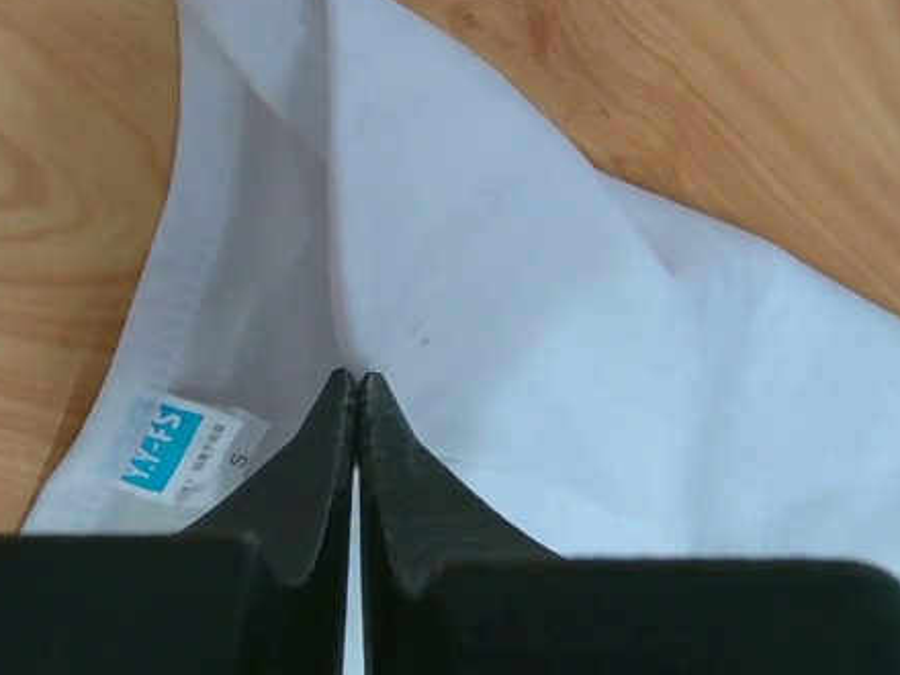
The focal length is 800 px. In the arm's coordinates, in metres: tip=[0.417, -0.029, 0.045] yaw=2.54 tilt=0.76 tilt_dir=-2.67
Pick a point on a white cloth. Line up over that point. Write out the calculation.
White cloth: pixel (641, 379)
Going straight down, the gripper lands at: (314, 365)
Gap right in the picture ≈ 0.089 m
Gap up in the picture ≈ -0.015 m
Picture right, in the arm's axes = (cos(yaw), sin(yaw)) = (cos(2.54), sin(2.54)) = (-0.824, 0.566)
Picture up, in the arm's axes = (-sin(yaw), cos(yaw)) = (-0.566, -0.824)
Move = gap right × picture right + gap up × picture up = 0.089 × (-0.824, 0.566) + (-0.015) × (-0.566, -0.824) = (-0.065, 0.063) m
New position = tip + move = (0.417, -0.029) + (-0.065, 0.063) = (0.352, 0.034) m
Length of the move = √((-0.065)² + 0.063²) = 0.091 m
Lined up before moving (within 0.02 m)? 0.091 ≥ 0.02, so no
